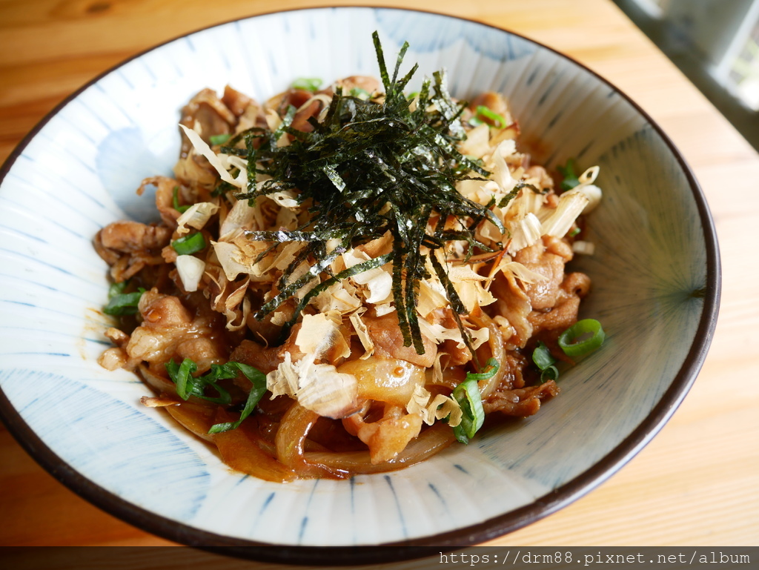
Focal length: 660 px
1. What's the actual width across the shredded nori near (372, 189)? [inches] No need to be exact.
~3 inches
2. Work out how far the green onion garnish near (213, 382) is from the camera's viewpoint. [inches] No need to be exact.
~7 inches
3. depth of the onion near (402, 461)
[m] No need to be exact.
~0.17 metres
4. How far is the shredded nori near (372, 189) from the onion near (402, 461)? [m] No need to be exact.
~0.08 metres
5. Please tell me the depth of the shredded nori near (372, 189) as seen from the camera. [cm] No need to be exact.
~19 centimetres
